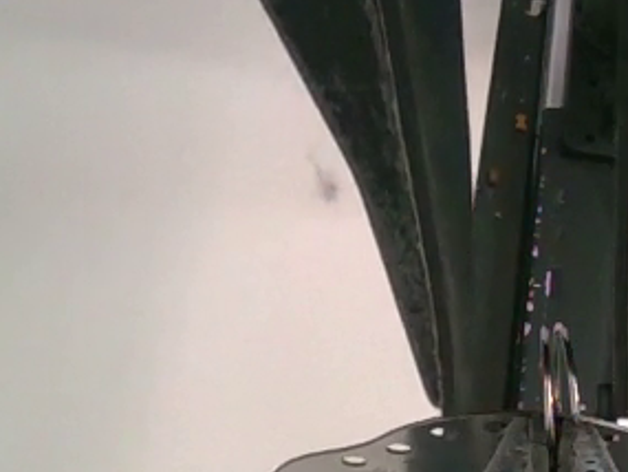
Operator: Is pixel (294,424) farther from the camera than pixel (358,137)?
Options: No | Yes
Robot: Yes
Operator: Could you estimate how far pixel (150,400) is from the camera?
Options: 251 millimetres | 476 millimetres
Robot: 476 millimetres
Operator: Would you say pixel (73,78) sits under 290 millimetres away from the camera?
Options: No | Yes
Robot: No
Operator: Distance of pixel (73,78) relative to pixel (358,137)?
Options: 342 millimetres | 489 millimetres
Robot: 489 millimetres
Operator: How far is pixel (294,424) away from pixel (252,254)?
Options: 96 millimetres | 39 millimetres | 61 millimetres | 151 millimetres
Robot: 96 millimetres
